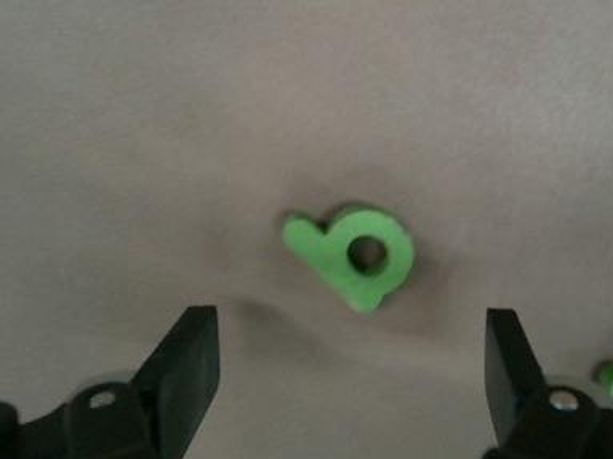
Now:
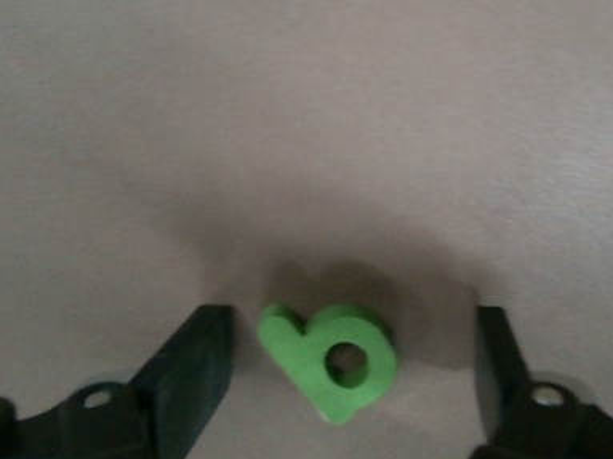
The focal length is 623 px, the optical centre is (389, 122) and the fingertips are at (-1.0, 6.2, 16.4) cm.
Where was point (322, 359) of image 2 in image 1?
[345, 253]
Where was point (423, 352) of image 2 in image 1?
[436, 247]
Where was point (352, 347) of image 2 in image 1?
[371, 239]
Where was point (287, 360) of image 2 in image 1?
[313, 259]
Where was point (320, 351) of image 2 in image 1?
[342, 246]
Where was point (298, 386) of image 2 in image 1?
[326, 280]
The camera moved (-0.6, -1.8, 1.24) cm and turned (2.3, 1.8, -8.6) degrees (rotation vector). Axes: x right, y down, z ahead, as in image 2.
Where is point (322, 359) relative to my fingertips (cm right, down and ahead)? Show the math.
In image 1: (345, 253)
Lens distortion: small
Corrected for the turn = (345, 253) rotated by (-2.3, -1.8, 8.6) degrees = (304, 270)
Shift in y = 270 − 359 = -89 px
Pixels from centre = 270 − 122 = 148 px
Depth = (focal length × move down − pixels from centre × move ahead) / shift = (623 × (-1.8) − 148 × 1.24) / (-89) = (-1121.4 − 183.52) / (-89) = -1304.92 / (-89) = 14.7 cm
Right of the camera = (x − centre x) × depth / focal length = (322 − 389) × 14.7 / 623 = -1.6 cm
Down from the camera = (y − centre y) × depth / focal length = (359 − 122) × 14.7 / 623 = 5.6 cm
From the fingertips = (right, down, depth) − fingertips = (-1.6, 5.6, 14.7) − (-1.0, 6.2, 16.4) = (-0.6, -0.6, -1.7) cm
Is that point where the fingertips would close? yes
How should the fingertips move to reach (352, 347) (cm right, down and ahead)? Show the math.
In image 1: (371, 239)
Lens distortion: small
Corrected for the turn = (371, 239) rotated by (-2.3, -1.8, 8.6) degrees = (332, 260)
Shift in y = 260 − 347 = -87 px
Pixels from centre = 260 − 122 = 138 px
Depth = (focal length × move down − pixels from centre × move ahead) / shift = (623 × (-1.8) − 138 × 1.24) / (-87) = (-1121.4 − 171.12) / (-87) = -1292.52 / (-87) = 14.9 cm
Right of the camera = (x − centre x) × depth / focal length = (352 − 389) × 14.9 / 623 = -0.9 cm
Down from the camera = (y − centre y) × depth / focal length = (347 − 122) × 14.9 / 623 = 5.4 cm
From the fingertips = (right, down, depth) − fingertips = (-0.9, 5.4, 14.9) − (-1.0, 6.2, 16.4) = (0.1, -0.8, -1.5) cm
Is that point where the fingertips would close? yes
